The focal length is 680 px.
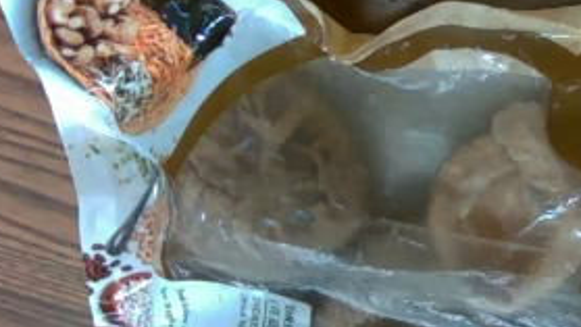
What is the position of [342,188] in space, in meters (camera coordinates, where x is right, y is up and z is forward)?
(0.011, -0.005, 0.137)

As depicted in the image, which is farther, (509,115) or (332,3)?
(332,3)

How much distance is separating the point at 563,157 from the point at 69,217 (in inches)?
5.10

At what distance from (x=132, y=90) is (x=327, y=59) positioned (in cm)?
3.8

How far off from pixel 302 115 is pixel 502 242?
46 millimetres

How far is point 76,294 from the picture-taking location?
19.9 cm

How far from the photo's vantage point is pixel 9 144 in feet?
0.609

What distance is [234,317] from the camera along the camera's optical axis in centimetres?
15.3

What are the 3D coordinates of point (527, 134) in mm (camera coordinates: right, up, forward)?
(44, 6, 120)

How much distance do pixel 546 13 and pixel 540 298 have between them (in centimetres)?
5.5

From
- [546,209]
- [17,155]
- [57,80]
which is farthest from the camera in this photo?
[17,155]

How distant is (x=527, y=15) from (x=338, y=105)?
0.130 feet

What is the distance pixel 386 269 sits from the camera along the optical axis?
13.8 centimetres

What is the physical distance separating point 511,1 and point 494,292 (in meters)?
0.061

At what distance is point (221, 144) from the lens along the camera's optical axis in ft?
0.451

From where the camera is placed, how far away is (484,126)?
12.6 centimetres

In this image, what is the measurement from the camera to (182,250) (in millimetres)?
151

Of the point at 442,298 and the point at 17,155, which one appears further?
the point at 17,155

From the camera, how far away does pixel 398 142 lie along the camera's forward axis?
13.3 centimetres

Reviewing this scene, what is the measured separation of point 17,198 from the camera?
0.192m

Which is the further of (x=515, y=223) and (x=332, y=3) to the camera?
(x=332, y=3)

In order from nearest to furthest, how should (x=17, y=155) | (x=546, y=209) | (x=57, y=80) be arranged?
(x=546, y=209) < (x=57, y=80) < (x=17, y=155)

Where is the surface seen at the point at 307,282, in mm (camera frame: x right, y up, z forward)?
(4, -25, 144)
